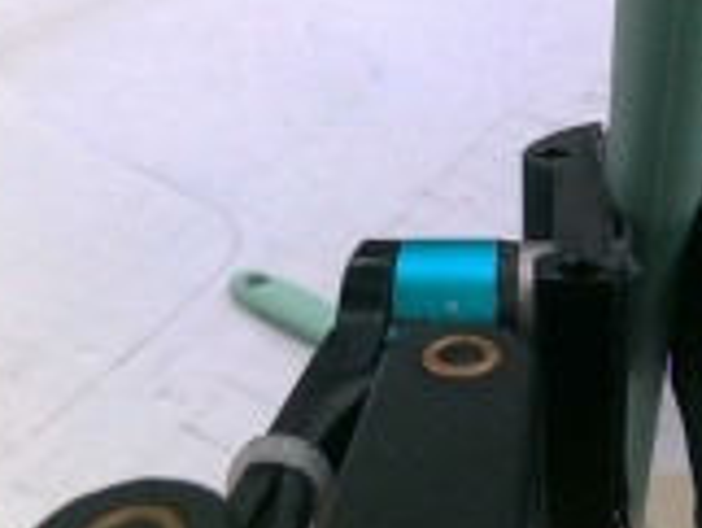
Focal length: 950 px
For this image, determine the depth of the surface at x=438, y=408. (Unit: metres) 0.067 metres
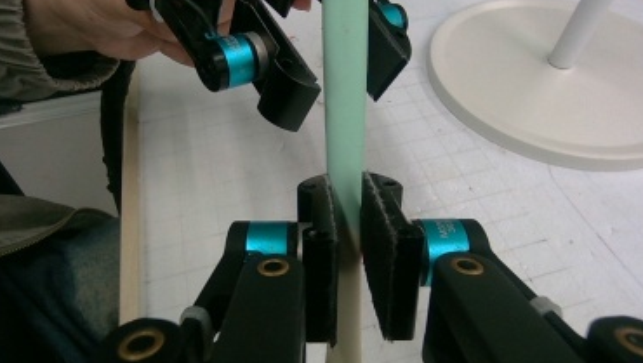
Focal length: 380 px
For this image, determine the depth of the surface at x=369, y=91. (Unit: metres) 0.150 metres
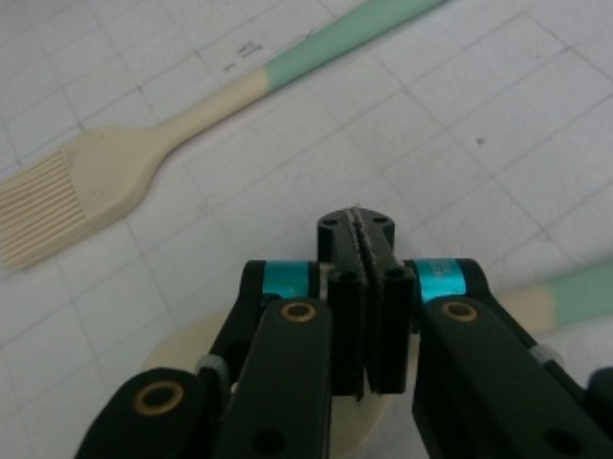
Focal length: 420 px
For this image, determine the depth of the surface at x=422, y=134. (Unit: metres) 0.123 metres
